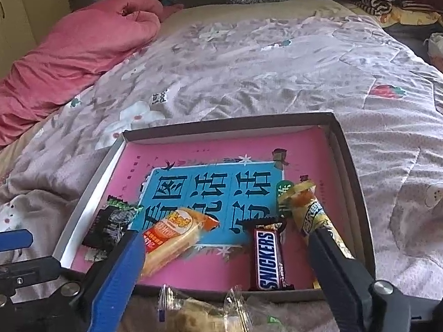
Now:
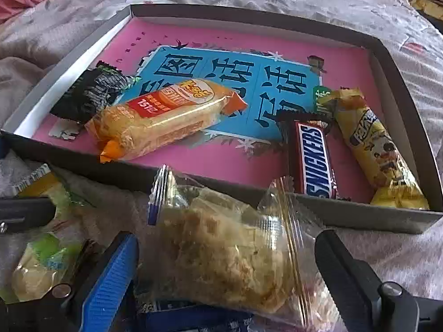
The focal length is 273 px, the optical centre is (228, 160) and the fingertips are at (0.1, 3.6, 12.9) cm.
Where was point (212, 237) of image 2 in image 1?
[193, 328]
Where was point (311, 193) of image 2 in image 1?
[264, 285]
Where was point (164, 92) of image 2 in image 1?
[158, 227]
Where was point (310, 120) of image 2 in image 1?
[266, 224]
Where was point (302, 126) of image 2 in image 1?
[259, 232]
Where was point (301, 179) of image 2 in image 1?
[256, 277]
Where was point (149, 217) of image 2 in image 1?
[159, 318]
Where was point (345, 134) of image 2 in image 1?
[298, 227]
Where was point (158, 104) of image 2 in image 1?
[155, 239]
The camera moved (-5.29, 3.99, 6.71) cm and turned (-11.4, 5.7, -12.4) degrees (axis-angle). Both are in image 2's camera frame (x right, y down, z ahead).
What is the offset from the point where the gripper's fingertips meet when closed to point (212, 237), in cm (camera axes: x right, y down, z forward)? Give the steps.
In image 1: (193, 328)
Lens distortion: too large to triangulate
Depth ≈ 10.1 cm
Right of the camera = (x - centre x) × depth / focal length = (212 - 228) × 10.1 / 273 = -0.6 cm
Down from the camera = (y - centre y) × depth / focal length = (237 - 160) × 10.1 / 273 = 2.8 cm
From the fingertips = (right, down, depth) - fingertips = (-0.6, 2.8, 10.1) - (0.1, 3.6, 12.9) = (-0.7, -0.8, -2.8) cm
Would the fingertips close on that exact spot? maybe
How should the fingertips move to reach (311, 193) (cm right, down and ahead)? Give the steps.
In image 1: (264, 285)
Lens distortion: large, but it has little effect on this depth
Without the rotation = (264, 285) rotated by (11.4, -5.7, 12.4) degrees = (215, 226)
Shift in x = 215 - 311 = -96 px
Pixels from centre = 215 - 228 = -13 px
Depth = (focal length × move right - pixels from centre × move ahead) / shift = (273 × (-5.29) - (-13) × 6.71) / (-96) = (-1444.17 - (-87.23)) / (-96) = -1356.94 / (-96) = 14.1 cm
Right of the camera ≈ 4.5 cm
Down from the camera ≈ 1.7 cm
From the fingertips = (right, down, depth) - fingertips = (4.5, 1.7, 14.1) - (0.1, 3.6, 12.9) = (4.4, -1.9, 1.2) cm
Would the fingertips close on that exact spot? no
